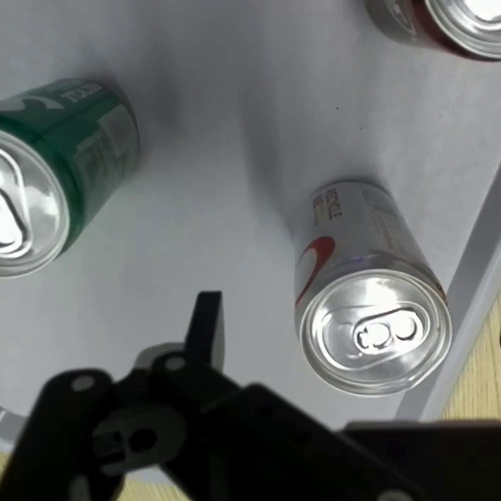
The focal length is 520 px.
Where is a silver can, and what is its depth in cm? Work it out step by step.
Pixel: (373, 318)
Endpoints: (295, 323), (423, 259)
Span in pixels = sqrt((423 - 295)^2 + (323 - 259)^2) = 143 px
Physical span: about 5.2 cm
Depth = focal length * physical span / span in pixels = 520 * 5.2 / 143 = 18.9 cm
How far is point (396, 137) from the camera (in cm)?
26.1
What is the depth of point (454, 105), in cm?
25.4
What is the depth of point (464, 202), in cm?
27.4
